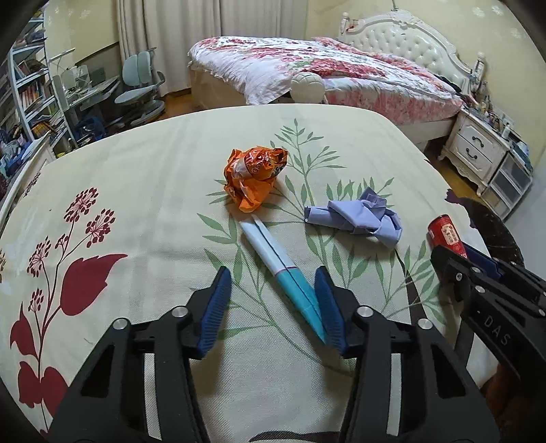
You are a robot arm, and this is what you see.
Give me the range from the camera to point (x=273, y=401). 7.8 cm
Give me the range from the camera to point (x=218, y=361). 9.1 cm
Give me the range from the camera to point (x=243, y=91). 55.1 cm
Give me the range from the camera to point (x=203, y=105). 167.1 cm
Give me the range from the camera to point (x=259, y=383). 8.4 cm
